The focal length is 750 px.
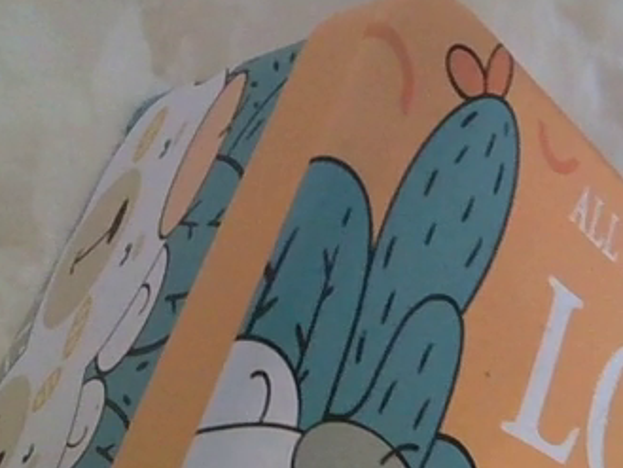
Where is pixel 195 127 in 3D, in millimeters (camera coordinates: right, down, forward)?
(-18, -16, 117)

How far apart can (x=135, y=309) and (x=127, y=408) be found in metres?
0.017

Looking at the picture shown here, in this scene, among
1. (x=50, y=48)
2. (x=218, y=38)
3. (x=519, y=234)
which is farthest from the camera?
(x=218, y=38)

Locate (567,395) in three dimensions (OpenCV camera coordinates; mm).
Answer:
(39, 25, 112)

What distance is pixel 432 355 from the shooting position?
9.4cm

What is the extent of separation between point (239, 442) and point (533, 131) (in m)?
0.062

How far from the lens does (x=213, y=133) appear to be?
0.110 m

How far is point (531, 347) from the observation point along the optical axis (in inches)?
4.20

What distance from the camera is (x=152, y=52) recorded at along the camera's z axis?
0.498ft

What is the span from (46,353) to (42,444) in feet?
0.069

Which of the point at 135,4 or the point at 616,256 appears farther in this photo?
the point at 135,4

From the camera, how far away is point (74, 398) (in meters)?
0.099

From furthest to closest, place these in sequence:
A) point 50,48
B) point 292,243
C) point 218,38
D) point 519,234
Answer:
1. point 218,38
2. point 50,48
3. point 519,234
4. point 292,243

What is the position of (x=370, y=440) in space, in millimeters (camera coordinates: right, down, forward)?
(7, 24, 87)

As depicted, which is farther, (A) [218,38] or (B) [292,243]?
(A) [218,38]

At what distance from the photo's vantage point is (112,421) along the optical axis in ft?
0.286

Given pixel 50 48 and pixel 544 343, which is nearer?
pixel 544 343

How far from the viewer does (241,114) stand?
0.105 m

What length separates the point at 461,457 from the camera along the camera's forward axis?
97mm

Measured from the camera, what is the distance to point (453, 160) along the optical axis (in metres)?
0.097

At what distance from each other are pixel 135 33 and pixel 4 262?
5.1 centimetres
